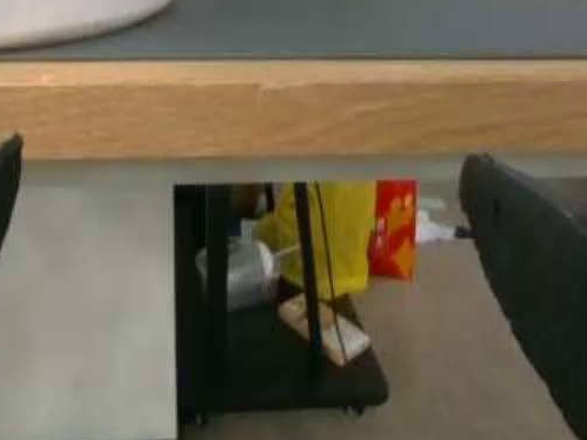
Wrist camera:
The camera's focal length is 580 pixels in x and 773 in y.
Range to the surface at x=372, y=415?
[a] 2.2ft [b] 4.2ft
b
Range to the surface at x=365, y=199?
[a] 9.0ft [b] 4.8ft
b
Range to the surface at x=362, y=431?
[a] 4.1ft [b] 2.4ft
a
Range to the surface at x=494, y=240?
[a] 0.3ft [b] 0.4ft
b
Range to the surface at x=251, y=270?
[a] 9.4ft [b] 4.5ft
b
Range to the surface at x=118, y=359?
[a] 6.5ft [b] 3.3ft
b
